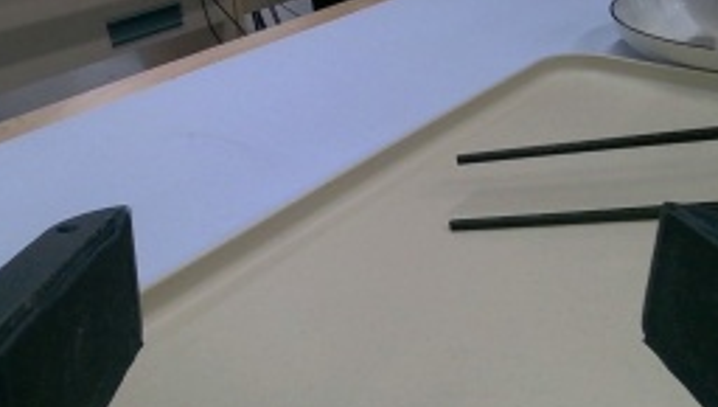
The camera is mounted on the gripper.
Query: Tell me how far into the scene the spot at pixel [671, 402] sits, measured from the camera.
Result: The depth is 186 mm.
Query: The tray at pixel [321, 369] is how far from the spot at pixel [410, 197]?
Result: Roughly 112 mm.
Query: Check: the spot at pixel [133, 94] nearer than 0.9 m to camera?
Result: Yes.
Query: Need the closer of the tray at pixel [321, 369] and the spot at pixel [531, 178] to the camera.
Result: Should be the tray at pixel [321, 369].
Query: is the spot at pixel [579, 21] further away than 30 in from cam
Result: No.
